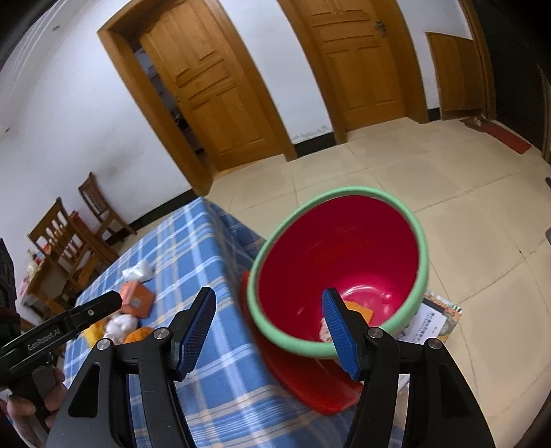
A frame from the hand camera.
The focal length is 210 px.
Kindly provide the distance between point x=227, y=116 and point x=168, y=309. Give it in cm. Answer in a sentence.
distance from point x=227, y=116 to point x=168, y=309 is roughly 187.6cm

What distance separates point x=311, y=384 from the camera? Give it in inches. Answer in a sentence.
Relative to the camera, point x=311, y=384 sits at a depth of 8.7in.

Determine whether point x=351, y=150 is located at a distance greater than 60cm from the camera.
Yes

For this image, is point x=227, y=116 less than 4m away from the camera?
Yes

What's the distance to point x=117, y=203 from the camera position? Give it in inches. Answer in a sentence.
The distance between the lens and point x=117, y=203 is 74.8in.

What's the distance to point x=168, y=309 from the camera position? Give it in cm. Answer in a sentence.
From where the picture was taken, point x=168, y=309 is about 26.6cm away.

